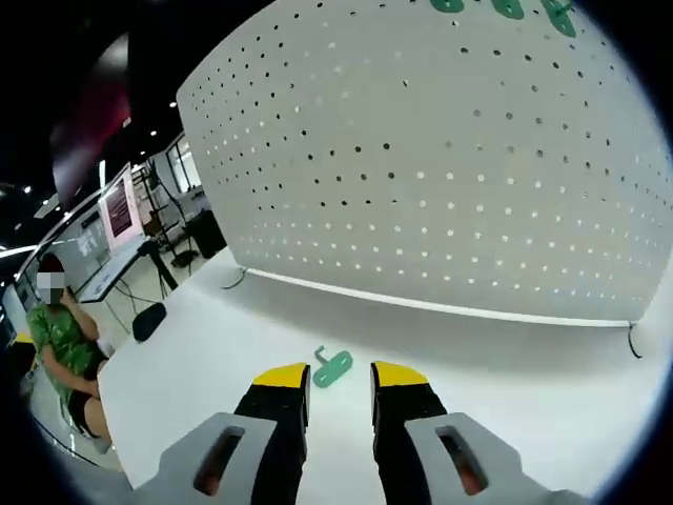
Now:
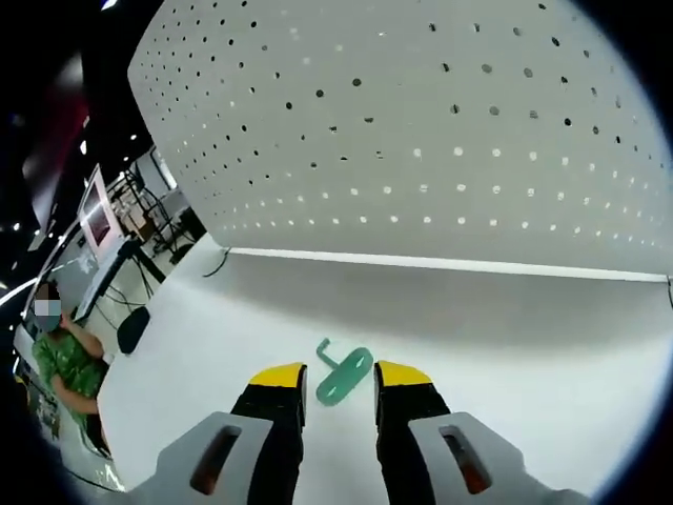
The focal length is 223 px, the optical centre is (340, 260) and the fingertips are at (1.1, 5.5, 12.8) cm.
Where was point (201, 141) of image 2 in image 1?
[236, 166]
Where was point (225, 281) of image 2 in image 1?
[242, 295]
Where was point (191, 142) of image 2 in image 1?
[227, 164]
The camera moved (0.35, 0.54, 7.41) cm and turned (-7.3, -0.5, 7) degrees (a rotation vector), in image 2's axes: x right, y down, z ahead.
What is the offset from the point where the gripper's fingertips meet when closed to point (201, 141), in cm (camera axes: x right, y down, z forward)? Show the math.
Same point in image 1: (236, 166)
Lens distortion: too large to triangulate
Depth ≈ 17.5 cm
Right of the camera ≈ -14.6 cm
Down from the camera ≈ -12.5 cm
From the fingertips = (right, down, depth) - fingertips = (-14.6, -12.5, 17.5) - (1.1, 5.5, 12.8) = (-15.7, -18.0, 4.7) cm
If I closed now, would that point be between the fingertips? no
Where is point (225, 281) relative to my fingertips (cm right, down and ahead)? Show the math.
Same point in image 1: (242, 295)
Lens distortion: too large to triangulate
Depth ≈ 27.1 cm
Right of the camera ≈ -15.5 cm
Down from the camera ≈ 2.9 cm
From the fingertips = (right, down, depth) - fingertips = (-15.5, 2.9, 27.1) - (1.1, 5.5, 12.8) = (-16.6, -2.6, 14.3) cm
If I closed now, would that point be between the fingertips? no
